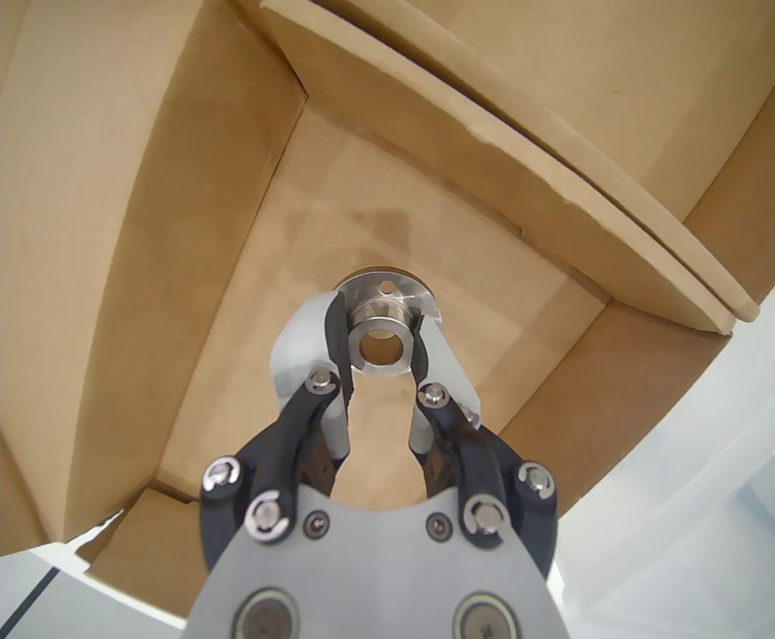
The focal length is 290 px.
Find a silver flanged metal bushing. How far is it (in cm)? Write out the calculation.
Pixel: (383, 300)
Endpoints: (381, 268), (402, 372)
Size in the image = √((402 − 381)² + (372 − 268)²) = 106 px
True size ≈ 4.9 cm
Depth = focal length × true size / size in the image = 290 × 4.9 / 106 = 13.4 cm
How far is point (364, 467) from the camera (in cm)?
20.8
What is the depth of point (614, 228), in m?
0.094
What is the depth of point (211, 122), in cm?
10.7
